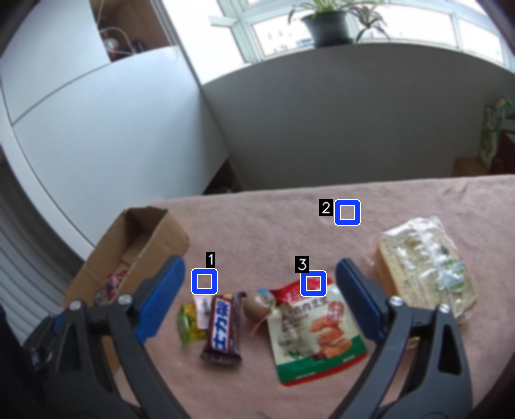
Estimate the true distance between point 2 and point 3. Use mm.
102 millimeters.

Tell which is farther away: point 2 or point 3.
Point 2.

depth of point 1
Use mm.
226 millimeters.

